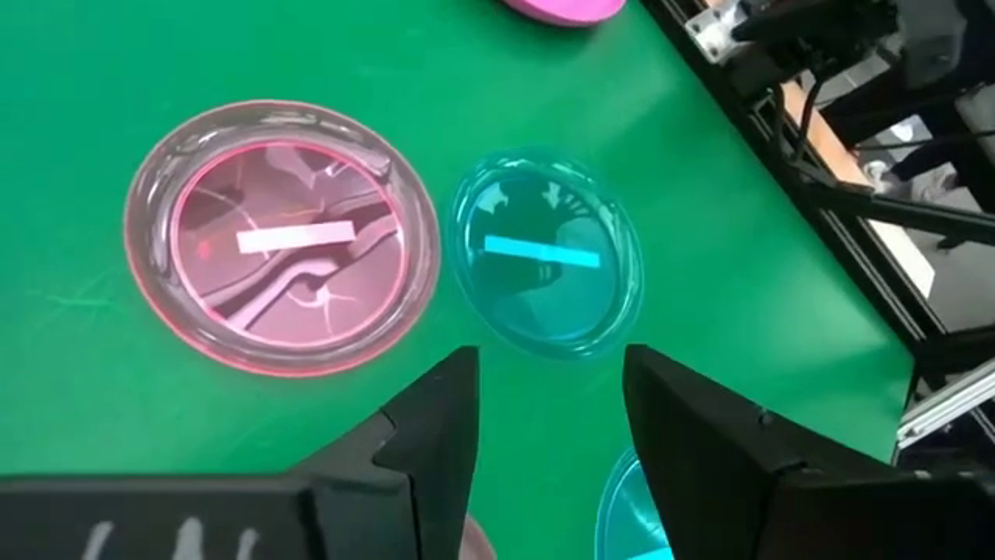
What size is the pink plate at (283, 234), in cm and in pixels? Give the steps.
True size ~ 15.7 cm
Opposite edges: (282, 101), (282, 377)
Size in the image = 377 - 101 = 276 px
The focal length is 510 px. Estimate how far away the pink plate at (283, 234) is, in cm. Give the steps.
Depth = focal length * true size / size in the image = 510 * 15.7 / 276 = 29.0 cm
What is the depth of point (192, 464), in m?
0.227
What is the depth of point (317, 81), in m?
0.314
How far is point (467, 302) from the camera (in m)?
0.315
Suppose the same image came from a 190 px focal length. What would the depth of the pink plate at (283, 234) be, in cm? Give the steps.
Depth = focal length * true size / size in the image = 190 * 15.7 / 276 = 10.8 cm
